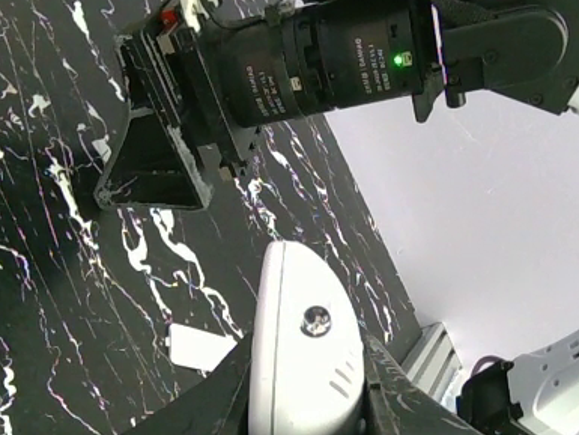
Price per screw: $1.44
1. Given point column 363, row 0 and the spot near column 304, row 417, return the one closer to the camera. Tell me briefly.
Looks like the spot near column 304, row 417.
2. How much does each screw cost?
$1.44 per screw
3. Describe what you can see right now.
A black robotic arm reaches over a dark marble-patterned surface with a small white rectangular object on it, with a rounded white part with a screw in the foreground and a pale area to the right.
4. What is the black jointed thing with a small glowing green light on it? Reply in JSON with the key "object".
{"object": "robot arm"}
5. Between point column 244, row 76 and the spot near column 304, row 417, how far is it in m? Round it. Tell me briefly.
Best guess: 0.25 metres.
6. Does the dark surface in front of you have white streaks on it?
Yes, it has white streaks running across it.
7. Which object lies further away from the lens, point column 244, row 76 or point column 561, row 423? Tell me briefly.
I'd go with point column 561, row 423.
